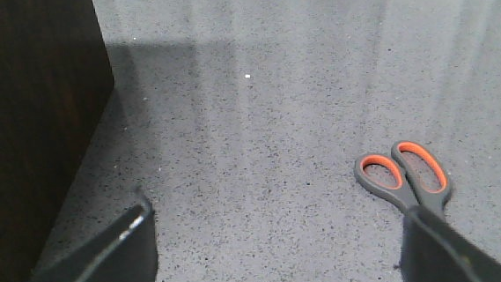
**The scissors width (cm)? Roughly is fine. Leave out the unit.**
8

